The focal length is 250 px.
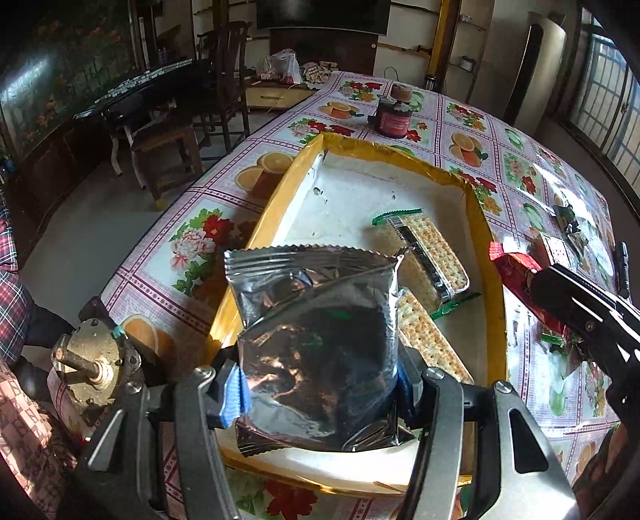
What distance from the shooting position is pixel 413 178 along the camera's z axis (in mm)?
254

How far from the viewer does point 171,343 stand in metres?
0.150

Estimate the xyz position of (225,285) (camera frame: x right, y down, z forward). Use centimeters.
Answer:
(-7.1, 1.6, 18.1)

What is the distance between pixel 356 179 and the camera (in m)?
0.262

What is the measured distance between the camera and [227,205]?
0.226m

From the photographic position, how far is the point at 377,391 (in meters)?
0.073

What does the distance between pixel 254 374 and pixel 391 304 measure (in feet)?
0.177

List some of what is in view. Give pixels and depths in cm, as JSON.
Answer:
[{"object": "silver foil bag", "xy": [315, 343], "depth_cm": 8.1}]

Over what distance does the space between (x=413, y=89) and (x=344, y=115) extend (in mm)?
222

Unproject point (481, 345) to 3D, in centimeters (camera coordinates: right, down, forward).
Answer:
(12.9, 6.4, 15.5)

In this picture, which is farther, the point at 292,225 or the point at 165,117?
the point at 165,117

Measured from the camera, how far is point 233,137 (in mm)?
1570

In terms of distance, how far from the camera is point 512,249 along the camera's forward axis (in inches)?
8.98

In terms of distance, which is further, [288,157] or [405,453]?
[288,157]

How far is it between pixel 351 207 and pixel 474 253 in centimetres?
13.3

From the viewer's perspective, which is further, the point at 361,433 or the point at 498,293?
the point at 498,293

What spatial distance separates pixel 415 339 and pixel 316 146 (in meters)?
0.199

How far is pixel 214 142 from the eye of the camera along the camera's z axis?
1.628 metres
